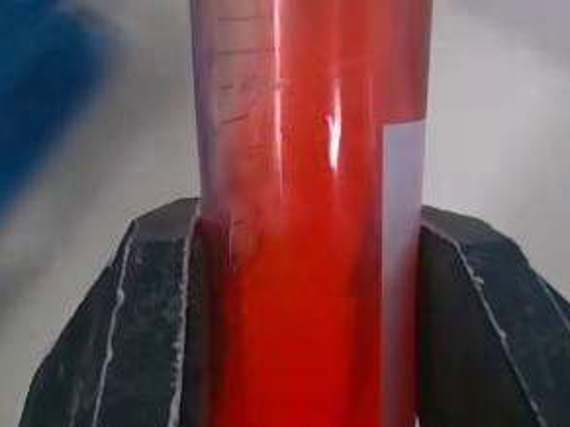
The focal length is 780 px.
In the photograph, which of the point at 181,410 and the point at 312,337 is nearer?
the point at 181,410

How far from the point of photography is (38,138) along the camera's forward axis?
0.21m

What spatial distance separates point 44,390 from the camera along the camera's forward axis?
0.06 m

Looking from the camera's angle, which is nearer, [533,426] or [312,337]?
[533,426]

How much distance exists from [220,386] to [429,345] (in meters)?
0.02

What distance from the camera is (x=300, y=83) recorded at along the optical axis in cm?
7.8

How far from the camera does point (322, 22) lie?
3.02 inches

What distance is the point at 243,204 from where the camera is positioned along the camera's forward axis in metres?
0.08

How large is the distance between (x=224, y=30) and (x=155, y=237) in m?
0.02

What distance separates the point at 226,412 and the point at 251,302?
0.01 m

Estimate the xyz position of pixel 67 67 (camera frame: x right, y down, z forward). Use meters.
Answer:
(-0.059, -0.039, 0.205)

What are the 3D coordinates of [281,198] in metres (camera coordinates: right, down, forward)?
(0.000, -0.002, 0.081)

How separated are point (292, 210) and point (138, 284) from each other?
18 mm

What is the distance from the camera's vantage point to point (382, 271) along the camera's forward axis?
0.08 metres

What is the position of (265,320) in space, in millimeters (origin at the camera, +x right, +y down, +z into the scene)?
(-2, 11, 84)

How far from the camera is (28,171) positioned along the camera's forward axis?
209 millimetres

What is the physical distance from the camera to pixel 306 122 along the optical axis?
0.08m

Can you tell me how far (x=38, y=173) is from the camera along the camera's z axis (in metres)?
0.21
